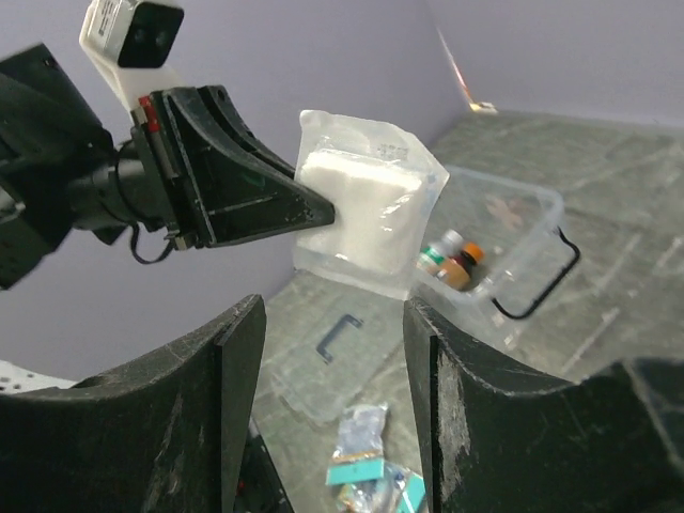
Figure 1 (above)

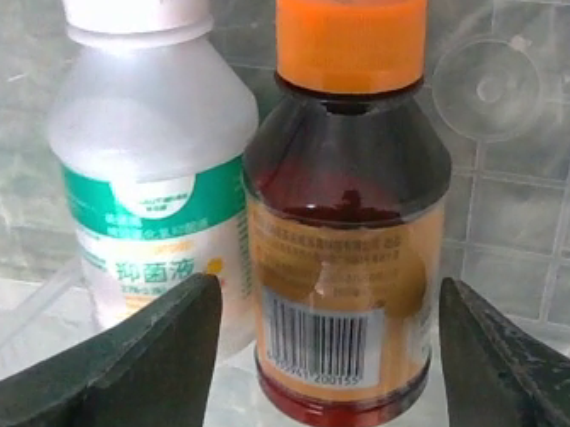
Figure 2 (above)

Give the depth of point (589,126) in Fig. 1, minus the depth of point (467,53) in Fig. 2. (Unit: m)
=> 0.525
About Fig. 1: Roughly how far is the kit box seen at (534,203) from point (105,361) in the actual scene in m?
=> 0.741
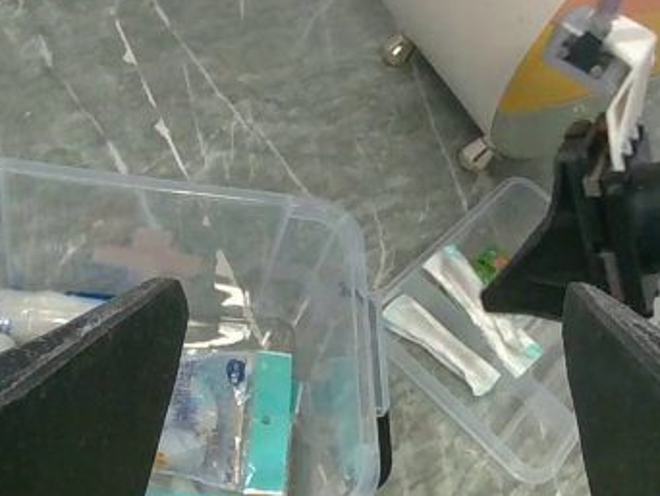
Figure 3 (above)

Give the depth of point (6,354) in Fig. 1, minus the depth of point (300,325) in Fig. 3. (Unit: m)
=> 0.186
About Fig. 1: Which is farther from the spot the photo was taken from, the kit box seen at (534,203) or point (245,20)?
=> point (245,20)
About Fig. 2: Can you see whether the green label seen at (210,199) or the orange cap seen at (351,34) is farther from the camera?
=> green label
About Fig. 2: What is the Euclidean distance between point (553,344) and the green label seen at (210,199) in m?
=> 0.104
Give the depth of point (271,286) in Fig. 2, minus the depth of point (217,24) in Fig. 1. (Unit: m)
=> -0.495
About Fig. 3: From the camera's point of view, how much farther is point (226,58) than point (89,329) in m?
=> 0.494
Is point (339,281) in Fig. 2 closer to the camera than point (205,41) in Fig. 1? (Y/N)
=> Y
